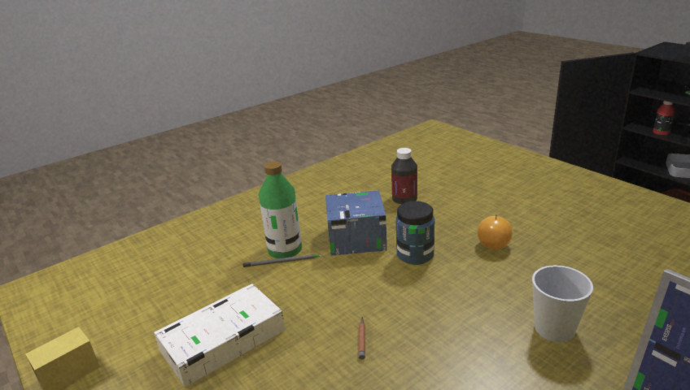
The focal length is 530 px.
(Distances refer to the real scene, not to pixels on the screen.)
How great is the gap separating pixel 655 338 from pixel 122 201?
2631 millimetres

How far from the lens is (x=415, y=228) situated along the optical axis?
3.034 feet

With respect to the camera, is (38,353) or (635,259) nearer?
(38,353)

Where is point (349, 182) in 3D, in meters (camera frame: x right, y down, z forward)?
(0.011, -0.030, 1.271)

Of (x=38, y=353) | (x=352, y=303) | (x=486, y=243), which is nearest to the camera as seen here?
(x=38, y=353)

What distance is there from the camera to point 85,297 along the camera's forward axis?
94.7 cm

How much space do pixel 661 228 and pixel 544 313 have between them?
1.382ft

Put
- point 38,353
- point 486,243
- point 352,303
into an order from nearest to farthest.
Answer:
point 38,353 < point 352,303 < point 486,243

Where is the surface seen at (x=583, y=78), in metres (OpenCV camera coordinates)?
(0.875, -0.428, 1.956)

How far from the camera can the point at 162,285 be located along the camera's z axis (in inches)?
37.95

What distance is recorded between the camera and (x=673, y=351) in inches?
23.69

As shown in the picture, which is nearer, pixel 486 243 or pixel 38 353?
pixel 38 353

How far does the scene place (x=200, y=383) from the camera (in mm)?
758

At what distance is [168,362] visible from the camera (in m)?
0.793

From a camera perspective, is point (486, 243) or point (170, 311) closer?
point (170, 311)

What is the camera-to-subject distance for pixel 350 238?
994 millimetres

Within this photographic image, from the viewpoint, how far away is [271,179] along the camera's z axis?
953 millimetres

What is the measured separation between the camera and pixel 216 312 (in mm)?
829

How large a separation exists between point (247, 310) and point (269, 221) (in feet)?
0.654

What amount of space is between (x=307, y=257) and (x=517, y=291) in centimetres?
37.6

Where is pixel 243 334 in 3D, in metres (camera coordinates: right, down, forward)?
(-0.150, 0.206, 0.788)

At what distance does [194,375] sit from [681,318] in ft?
2.031

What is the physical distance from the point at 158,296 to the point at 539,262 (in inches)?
26.58
